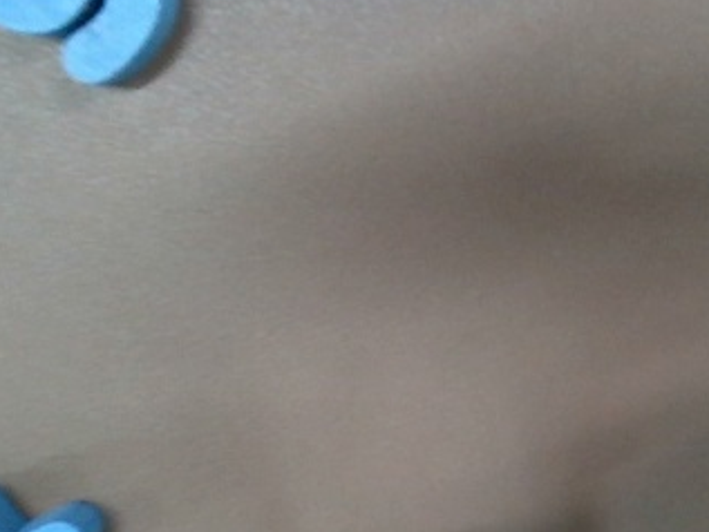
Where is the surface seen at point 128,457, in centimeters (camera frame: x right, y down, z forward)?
(-3.8, 3.3, 15.3)

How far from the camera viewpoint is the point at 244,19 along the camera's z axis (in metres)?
0.136

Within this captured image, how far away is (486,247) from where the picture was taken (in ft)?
0.453

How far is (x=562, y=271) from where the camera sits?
0.450 feet

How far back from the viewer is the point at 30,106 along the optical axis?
14.2 cm

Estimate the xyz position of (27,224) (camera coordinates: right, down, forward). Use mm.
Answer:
(-50, -6, 146)

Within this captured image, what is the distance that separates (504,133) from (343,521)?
72mm

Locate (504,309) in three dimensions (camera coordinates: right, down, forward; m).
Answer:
(0.024, 0.007, 0.140)

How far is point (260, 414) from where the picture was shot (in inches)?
5.84

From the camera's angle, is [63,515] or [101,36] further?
[63,515]

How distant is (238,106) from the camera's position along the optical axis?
139 mm

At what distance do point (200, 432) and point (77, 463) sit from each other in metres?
0.022

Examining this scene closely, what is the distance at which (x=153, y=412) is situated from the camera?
5.93 inches

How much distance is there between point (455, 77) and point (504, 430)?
5.8cm

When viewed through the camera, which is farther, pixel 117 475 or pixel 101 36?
pixel 117 475

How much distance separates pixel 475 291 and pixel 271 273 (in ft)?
0.107

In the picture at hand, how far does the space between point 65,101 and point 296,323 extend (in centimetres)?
4.8

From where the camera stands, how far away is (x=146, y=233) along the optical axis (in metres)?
0.144

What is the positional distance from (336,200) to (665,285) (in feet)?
0.179

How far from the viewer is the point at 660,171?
0.132m
